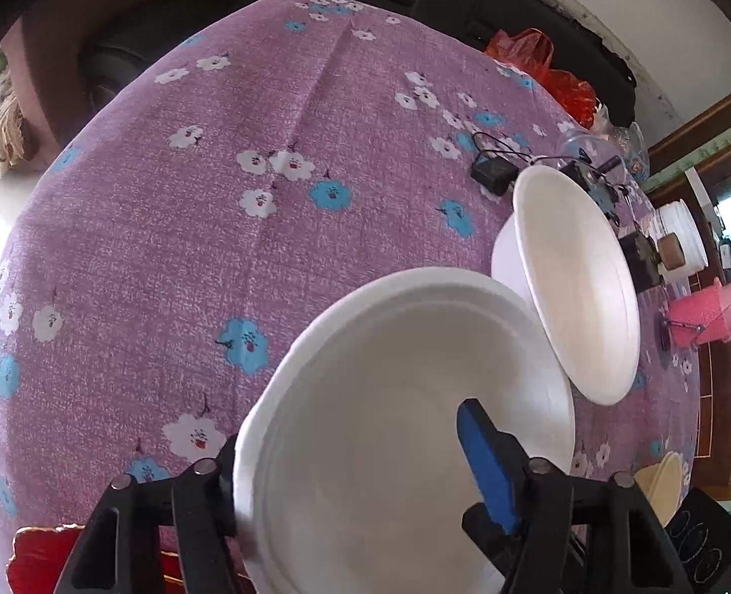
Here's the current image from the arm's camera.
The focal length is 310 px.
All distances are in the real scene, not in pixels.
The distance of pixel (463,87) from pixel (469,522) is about 35.8 centimeters.
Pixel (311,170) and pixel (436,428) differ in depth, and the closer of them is pixel (436,428).
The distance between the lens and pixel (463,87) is 26.0 centimeters.
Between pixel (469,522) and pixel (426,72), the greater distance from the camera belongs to pixel (426,72).
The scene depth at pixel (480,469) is 8.0 centimeters.
